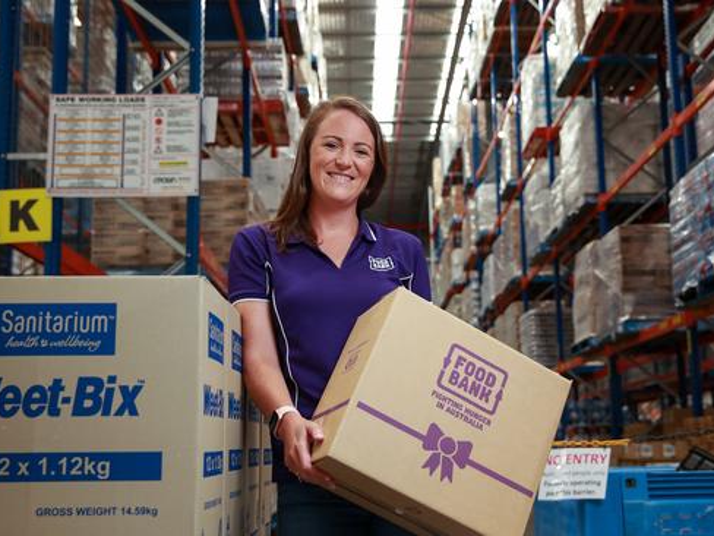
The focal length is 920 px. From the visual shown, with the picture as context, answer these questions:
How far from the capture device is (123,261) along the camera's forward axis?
649 cm

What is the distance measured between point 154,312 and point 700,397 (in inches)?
243

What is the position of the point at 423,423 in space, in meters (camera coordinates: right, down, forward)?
(0.12, 0.29, 1.68)

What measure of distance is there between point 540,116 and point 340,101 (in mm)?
8692

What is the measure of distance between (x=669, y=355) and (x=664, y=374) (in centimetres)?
217

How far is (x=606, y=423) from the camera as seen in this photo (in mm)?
13626

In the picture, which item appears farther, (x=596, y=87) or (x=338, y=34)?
(x=338, y=34)

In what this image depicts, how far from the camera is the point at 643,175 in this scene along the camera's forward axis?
8098 mm

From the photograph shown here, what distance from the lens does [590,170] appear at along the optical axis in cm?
823

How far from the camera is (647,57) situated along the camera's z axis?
8.66m

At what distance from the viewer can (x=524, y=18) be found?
12638mm

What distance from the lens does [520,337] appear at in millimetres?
11292

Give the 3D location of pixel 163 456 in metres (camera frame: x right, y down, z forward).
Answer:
(-0.33, 0.32, 1.58)

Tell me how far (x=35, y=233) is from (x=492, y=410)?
319 cm

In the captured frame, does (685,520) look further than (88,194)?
No

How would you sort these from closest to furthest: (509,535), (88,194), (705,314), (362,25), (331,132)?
(509,535) < (331,132) < (88,194) < (705,314) < (362,25)

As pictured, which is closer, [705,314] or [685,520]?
[685,520]

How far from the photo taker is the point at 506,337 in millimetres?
12060

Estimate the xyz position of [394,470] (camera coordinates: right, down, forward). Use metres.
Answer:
(0.07, 0.36, 1.62)

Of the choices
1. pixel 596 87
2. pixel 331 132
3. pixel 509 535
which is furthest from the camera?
pixel 596 87

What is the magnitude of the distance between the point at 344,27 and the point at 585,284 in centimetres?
1000

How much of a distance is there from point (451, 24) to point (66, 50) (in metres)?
12.2

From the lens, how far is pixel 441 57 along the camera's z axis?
17739mm
